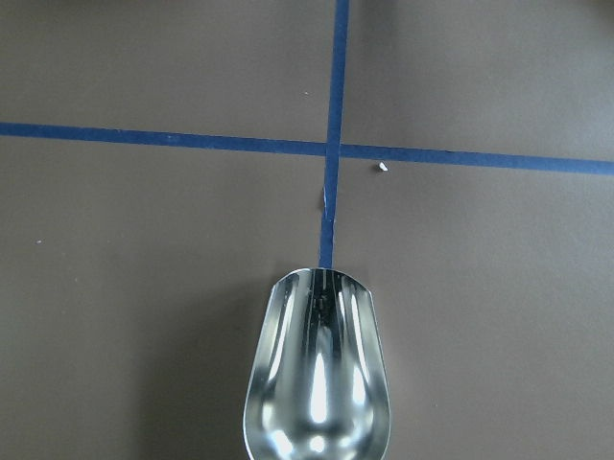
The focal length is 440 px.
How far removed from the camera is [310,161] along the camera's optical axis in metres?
0.334

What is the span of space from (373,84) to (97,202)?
22.6 cm

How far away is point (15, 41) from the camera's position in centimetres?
33.5

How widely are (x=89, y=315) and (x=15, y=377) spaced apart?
0.072 metres

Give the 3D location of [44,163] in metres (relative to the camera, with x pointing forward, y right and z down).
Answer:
(0.333, -0.198, -0.049)

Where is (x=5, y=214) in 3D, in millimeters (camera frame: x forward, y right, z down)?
(332, -227, -11)

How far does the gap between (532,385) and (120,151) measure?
356 mm

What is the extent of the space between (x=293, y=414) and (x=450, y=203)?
191 millimetres

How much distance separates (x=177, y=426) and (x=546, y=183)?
1.085 ft

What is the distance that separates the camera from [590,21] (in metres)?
0.337

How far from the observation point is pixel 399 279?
333 mm

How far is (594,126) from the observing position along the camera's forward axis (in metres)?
0.336

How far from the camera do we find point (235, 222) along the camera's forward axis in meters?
0.333

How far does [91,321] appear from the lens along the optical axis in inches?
13.03

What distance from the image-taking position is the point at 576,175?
1.098 feet

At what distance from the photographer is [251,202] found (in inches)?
13.12

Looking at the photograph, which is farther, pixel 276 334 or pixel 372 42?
pixel 372 42

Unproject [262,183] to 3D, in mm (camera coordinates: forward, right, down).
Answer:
(334, -34, -34)

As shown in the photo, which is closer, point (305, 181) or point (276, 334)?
point (276, 334)

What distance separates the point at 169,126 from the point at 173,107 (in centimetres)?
1.4
